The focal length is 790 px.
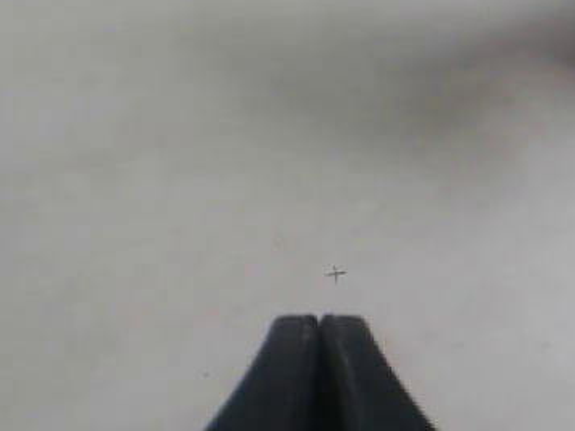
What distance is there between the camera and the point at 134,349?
0.350 meters

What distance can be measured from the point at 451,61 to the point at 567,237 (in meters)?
0.143

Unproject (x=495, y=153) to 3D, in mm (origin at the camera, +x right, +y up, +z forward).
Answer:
(120, 36, 452)

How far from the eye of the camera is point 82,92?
441 millimetres

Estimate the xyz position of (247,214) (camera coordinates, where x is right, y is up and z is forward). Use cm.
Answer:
(-2.0, 0.1, 40.1)

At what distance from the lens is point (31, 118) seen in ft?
1.394

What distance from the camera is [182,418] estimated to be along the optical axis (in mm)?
333

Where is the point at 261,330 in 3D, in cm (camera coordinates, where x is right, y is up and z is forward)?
(-1.1, -5.2, 36.2)

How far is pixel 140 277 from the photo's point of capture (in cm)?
37.2

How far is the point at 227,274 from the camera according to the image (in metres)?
0.379

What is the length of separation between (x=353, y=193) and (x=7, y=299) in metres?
0.175

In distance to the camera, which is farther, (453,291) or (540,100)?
(540,100)

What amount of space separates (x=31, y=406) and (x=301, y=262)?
13.4 cm

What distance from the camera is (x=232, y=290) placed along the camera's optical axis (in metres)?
0.373

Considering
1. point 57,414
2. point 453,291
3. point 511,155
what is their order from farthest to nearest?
point 511,155
point 453,291
point 57,414

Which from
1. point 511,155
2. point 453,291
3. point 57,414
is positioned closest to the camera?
point 57,414

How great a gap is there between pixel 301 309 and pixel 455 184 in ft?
0.399

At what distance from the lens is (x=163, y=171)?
0.413 m

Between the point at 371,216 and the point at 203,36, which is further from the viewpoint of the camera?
the point at 203,36

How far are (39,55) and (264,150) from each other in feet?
0.468

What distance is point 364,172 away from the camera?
0.428 metres

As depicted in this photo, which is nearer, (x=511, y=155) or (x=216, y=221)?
(x=216, y=221)

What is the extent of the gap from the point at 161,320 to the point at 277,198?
91 mm
